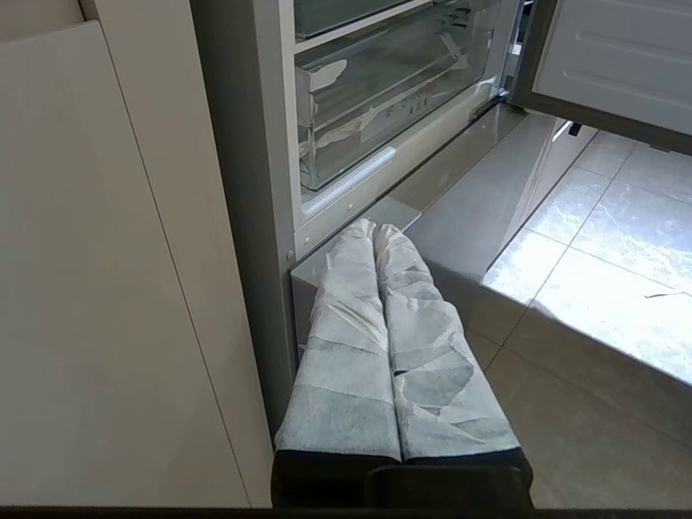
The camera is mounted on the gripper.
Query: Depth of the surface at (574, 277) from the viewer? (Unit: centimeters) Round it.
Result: 154 centimeters.
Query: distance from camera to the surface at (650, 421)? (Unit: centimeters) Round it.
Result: 119 centimeters.
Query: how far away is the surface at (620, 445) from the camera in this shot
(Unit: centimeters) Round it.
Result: 115 centimeters.
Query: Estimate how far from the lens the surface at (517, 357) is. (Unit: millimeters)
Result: 1320 millimeters.
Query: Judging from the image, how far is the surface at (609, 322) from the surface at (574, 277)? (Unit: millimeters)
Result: 180 millimeters.
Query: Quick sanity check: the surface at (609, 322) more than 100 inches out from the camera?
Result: No.
